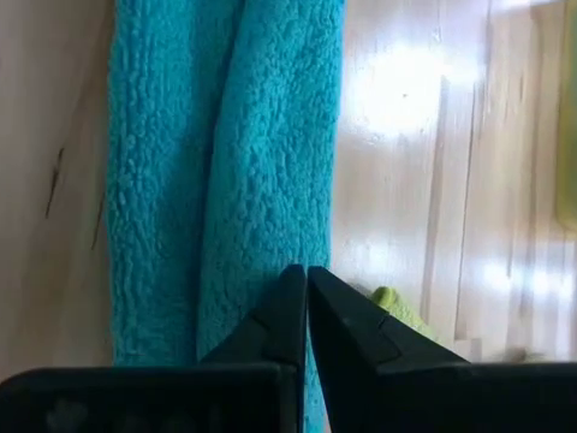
Of point 247,265 and point 535,110, which is a longer way from the camera?
Point 535,110
please estimate depth for point 454,334
Roughly 23.9 centimetres
Point 323,25 is how far from point 77,241?
Roughly 9.9 centimetres
Please tell me the depth of point 162,340 as seen from the camera.
Roughly 10.3 centimetres
Point 77,241 nearer to the lens than point 323,25? True or false?
True
30 centimetres: is point 385,196 farther than that from the camera? True or false?
False
Compute the norm of the vector from point 162,340 to point 535,110.
Roughly 36.5 centimetres
